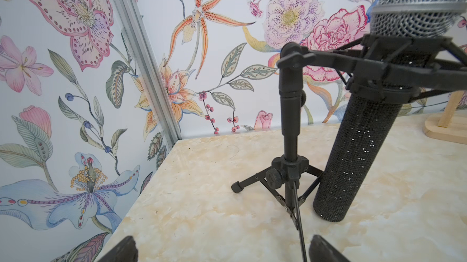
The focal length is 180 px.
The small black tripod located at 288,167 sideways from the fingers: how far (cm)? Don't use digits. -> Right by seven centimetres
Is the mic located at 410,15 right of the gripper or left of it? -> Right
Report the mic located at 410,15's offset above or below the gripper's aim line in the gripper frame. [cm] Don't use digits. -> Up by eleven centimetres
From the fingertips, how far forward (along the gripper axis) is the mic located at 410,15 (cm)? Don't use digits. -> Eight centimetres
